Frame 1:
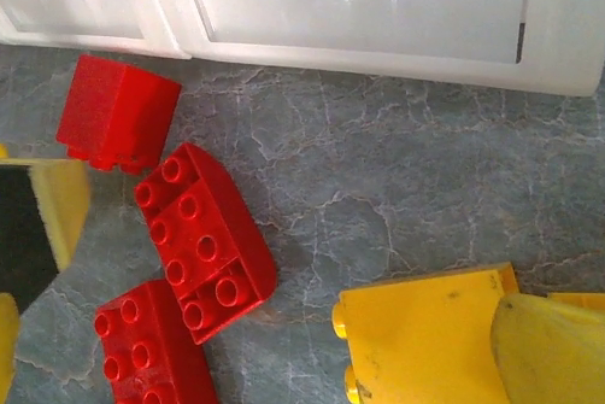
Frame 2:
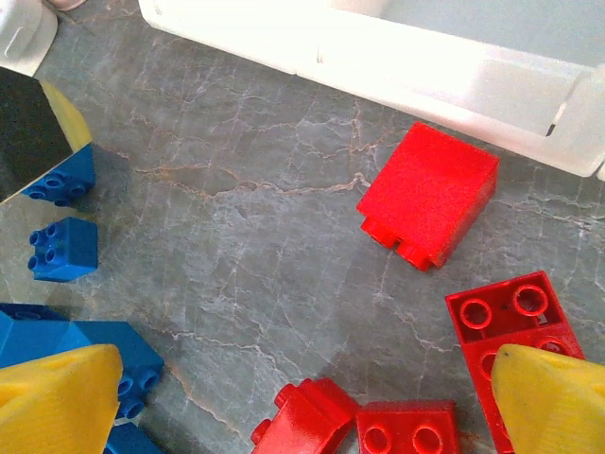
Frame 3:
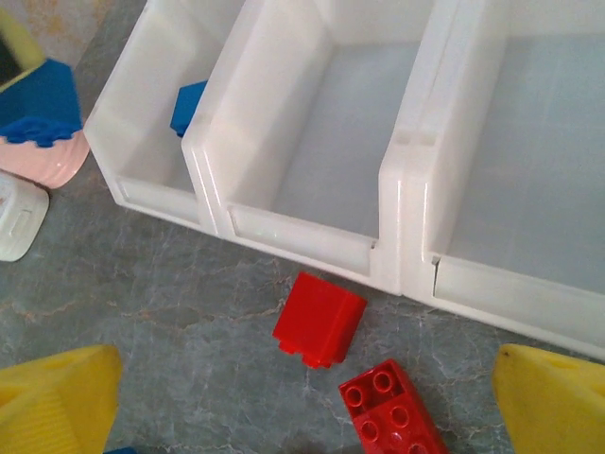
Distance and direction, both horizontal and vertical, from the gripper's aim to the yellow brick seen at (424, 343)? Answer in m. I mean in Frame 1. Right: 0.039 meters / down: 0.017 meters.
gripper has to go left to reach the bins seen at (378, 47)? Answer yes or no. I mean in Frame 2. No.
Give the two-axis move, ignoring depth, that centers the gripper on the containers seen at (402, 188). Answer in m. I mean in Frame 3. Right: 0.037 meters / up: 0.022 meters.
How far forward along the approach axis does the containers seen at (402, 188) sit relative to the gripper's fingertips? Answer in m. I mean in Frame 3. About 0.067 meters.
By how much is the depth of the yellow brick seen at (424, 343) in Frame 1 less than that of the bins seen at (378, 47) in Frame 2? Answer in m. 0.025 meters.
